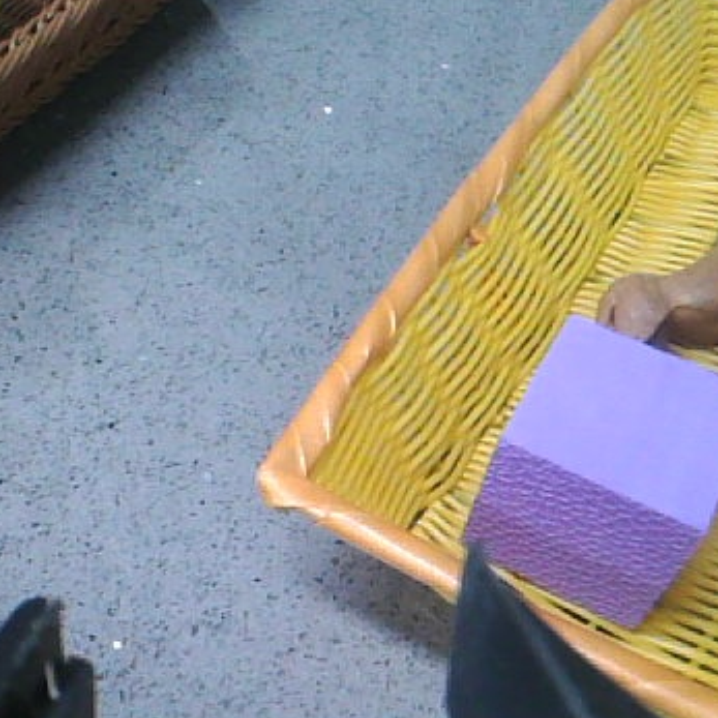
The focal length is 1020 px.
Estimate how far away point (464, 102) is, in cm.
52.4
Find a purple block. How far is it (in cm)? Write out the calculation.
Pixel: (611, 466)
Edge pixels: (556, 593), (662, 353)
Size in the image = √((662 − 556)² + (593 − 353)²) = 262 px
Real size ≈ 8.1 cm
Distance from the camera = focal length × real size / size in the image = 1020 × 8.1 / 262 = 31.5 cm
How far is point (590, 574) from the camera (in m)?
0.310
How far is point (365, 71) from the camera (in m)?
0.543
